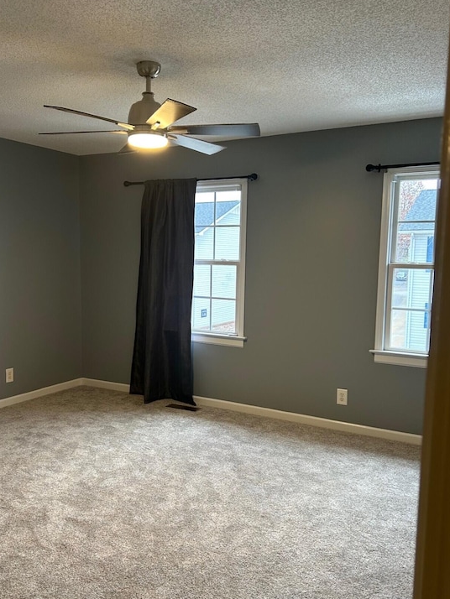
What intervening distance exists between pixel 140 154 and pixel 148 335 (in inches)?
70.9

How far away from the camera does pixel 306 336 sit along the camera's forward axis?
4.40 metres

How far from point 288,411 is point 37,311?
2.61 meters

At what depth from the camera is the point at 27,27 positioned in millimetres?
2299

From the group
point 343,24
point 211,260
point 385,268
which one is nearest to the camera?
point 343,24

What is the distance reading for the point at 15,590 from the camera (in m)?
2.15

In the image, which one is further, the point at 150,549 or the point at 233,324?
the point at 233,324

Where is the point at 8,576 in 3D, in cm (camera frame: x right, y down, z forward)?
(-96, 124, 224)

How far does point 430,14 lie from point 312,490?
102 inches

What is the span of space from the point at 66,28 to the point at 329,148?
247 cm

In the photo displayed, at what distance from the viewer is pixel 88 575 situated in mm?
2275

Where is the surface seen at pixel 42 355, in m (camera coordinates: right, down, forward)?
(-1.84, 0.56, 5.10)

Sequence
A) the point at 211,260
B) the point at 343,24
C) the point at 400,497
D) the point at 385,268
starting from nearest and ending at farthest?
the point at 343,24, the point at 400,497, the point at 385,268, the point at 211,260

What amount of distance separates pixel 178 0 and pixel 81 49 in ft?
2.34

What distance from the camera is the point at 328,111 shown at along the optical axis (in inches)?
145

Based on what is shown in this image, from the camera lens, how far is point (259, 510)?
115 inches

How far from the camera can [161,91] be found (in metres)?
3.27

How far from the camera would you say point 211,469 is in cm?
346

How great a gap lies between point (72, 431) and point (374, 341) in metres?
2.53

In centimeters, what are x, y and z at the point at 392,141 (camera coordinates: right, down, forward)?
(128, -121, 400)

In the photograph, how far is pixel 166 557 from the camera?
2.43 metres

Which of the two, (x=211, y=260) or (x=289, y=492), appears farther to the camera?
(x=211, y=260)

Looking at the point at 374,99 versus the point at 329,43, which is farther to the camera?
the point at 374,99
